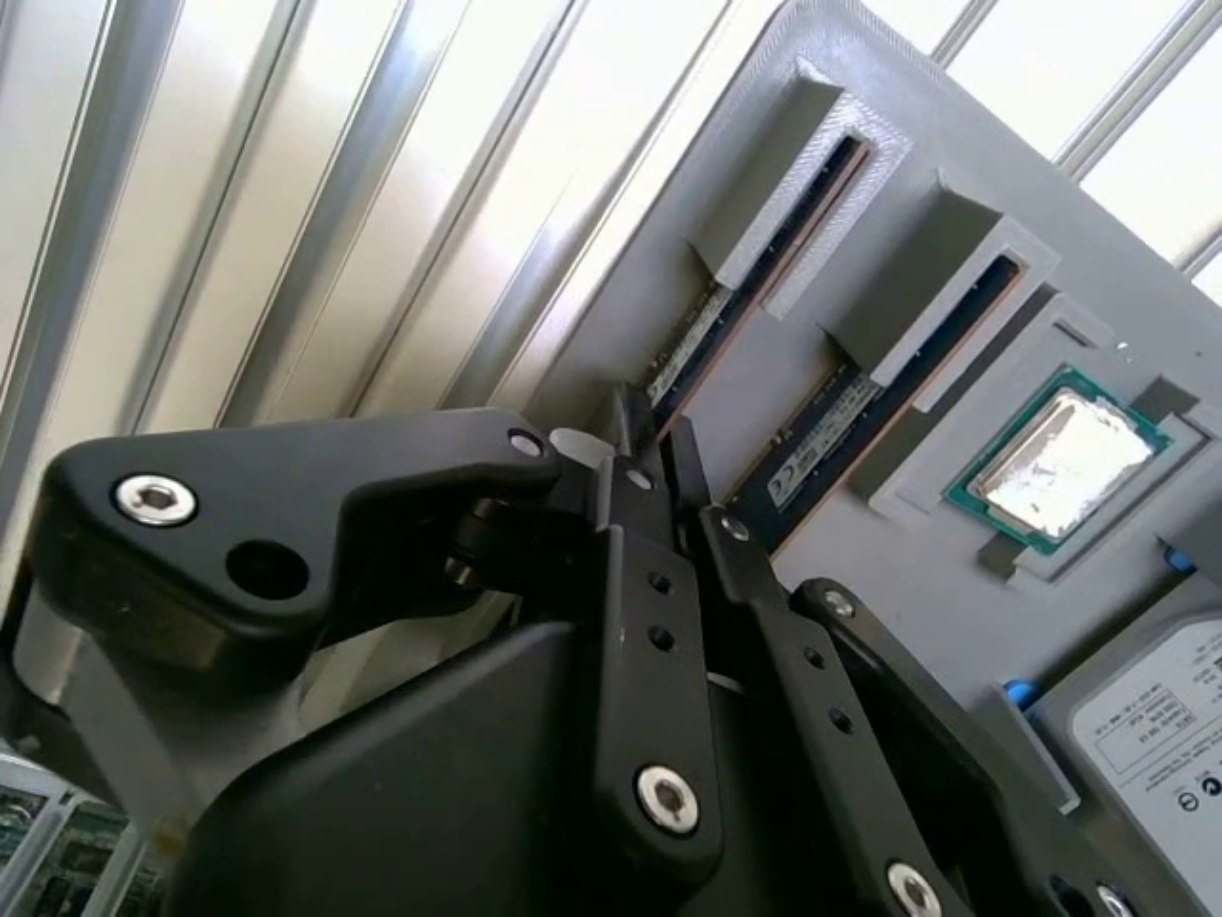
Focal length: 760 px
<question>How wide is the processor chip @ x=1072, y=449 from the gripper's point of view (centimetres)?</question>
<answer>about 3.6 centimetres</answer>
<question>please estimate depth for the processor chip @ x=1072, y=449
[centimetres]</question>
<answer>about 16.3 centimetres</answer>
